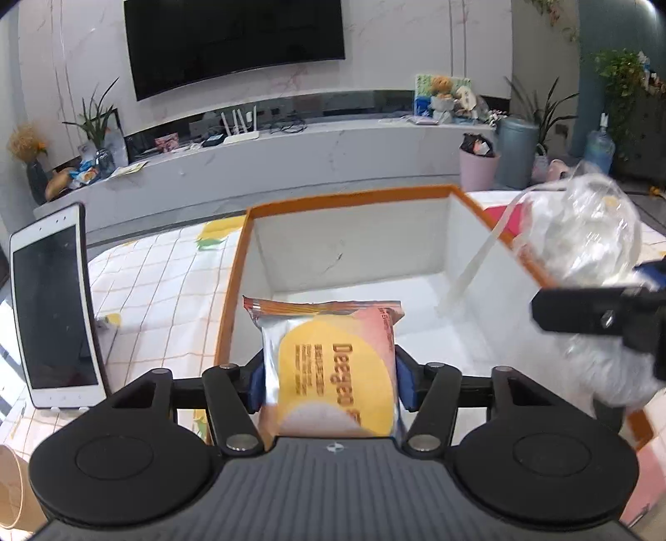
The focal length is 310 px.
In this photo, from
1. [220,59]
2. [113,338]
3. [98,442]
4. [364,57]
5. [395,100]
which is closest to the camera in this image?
[98,442]

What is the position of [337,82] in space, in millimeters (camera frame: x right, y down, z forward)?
(15, -1087, 1489)

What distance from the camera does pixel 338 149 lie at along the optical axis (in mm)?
1506

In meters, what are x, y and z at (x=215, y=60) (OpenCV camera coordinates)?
(-0.617, -1.120, 1.231)

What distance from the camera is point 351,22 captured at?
1258mm

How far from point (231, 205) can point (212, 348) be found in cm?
135.7

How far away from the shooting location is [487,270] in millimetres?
259

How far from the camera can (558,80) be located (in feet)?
4.846

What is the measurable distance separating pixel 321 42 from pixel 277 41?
0.226 metres

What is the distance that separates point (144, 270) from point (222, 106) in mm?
1464

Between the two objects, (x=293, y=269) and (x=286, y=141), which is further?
(x=286, y=141)

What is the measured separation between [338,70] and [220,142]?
2.482 ft

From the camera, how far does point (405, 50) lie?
1.391 metres

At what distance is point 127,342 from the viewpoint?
308 mm

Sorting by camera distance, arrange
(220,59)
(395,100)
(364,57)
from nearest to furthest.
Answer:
(220,59) → (364,57) → (395,100)

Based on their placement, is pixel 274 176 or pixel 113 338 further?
pixel 274 176

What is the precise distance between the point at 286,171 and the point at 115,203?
1.049m

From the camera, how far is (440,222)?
12.56 inches

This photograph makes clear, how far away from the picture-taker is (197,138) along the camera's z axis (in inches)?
61.11

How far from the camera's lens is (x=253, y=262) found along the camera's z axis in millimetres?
286

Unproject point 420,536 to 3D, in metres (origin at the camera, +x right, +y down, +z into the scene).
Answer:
(0.014, 0.043, 0.037)

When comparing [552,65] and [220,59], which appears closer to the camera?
[220,59]

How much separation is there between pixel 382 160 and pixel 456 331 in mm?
1449
